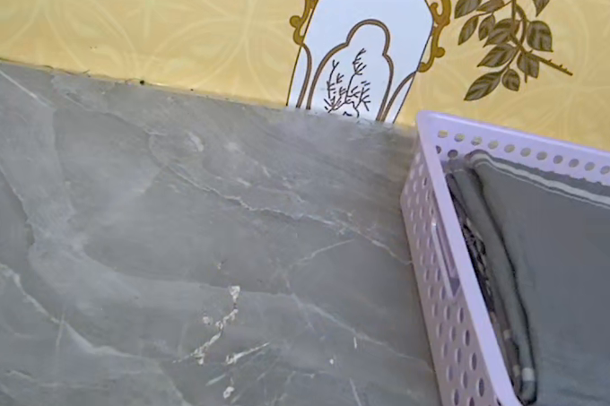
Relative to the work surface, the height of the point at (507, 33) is 9.9 centimetres.
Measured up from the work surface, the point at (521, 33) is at 10.1 centimetres.
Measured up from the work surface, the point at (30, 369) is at 0.0 centimetres.
